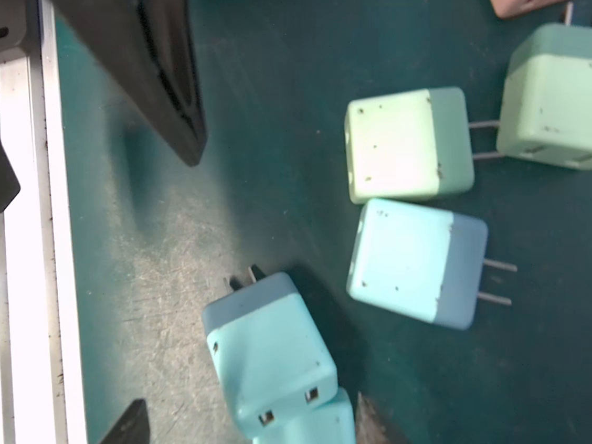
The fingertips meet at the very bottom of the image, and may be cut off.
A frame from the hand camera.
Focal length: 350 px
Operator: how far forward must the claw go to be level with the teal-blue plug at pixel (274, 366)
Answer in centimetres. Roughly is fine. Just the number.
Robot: 3
